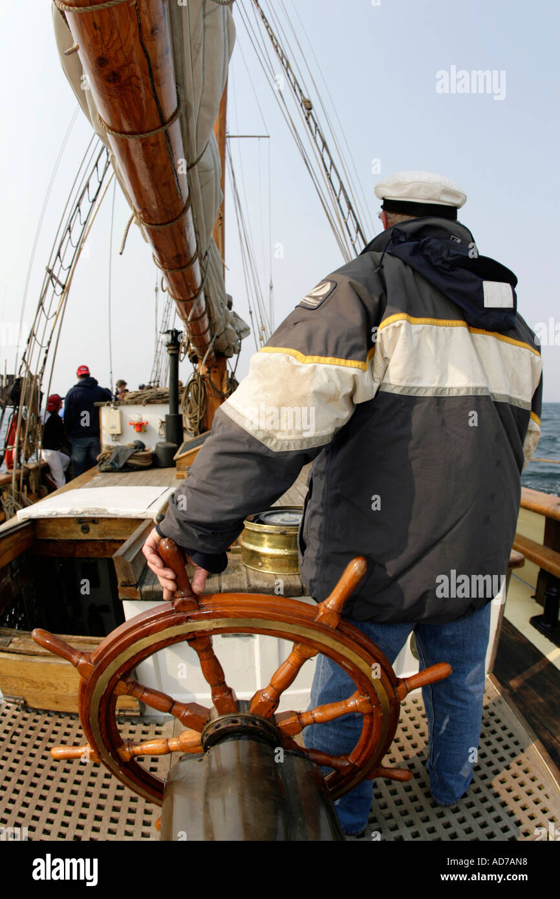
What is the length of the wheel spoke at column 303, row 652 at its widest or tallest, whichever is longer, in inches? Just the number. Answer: 17.1
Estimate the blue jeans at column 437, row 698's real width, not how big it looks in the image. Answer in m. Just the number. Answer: 0.539
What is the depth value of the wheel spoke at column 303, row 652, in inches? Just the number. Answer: 55.3
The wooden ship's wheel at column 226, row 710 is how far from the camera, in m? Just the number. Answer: 1.466
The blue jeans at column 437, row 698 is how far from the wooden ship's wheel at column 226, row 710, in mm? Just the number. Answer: 714
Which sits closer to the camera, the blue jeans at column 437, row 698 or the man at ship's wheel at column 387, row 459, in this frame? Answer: man at ship's wheel
